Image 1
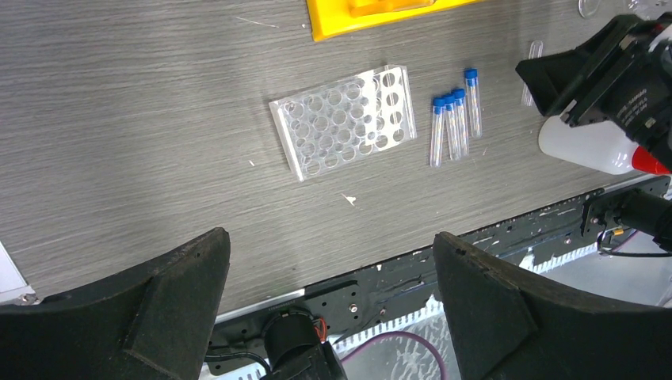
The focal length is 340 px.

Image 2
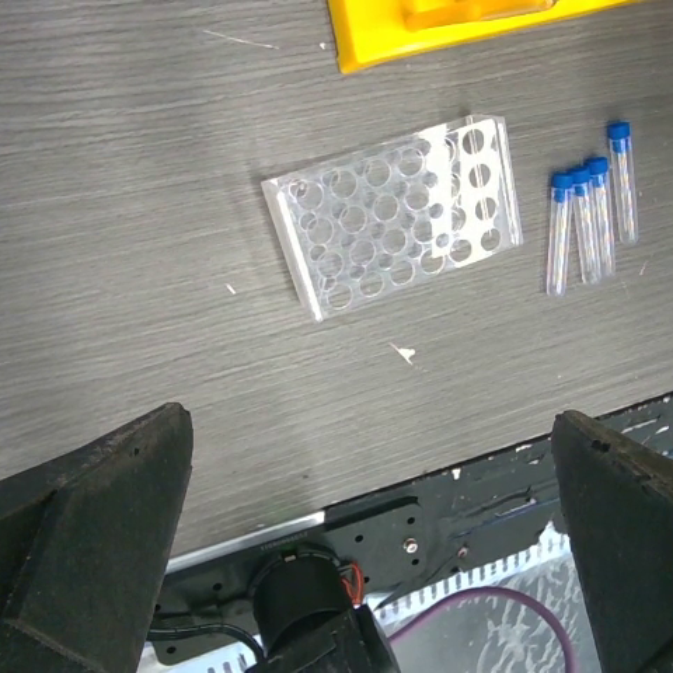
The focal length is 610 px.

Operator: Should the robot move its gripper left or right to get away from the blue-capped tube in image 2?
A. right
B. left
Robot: B. left
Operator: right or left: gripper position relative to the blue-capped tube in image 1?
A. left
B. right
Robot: A. left
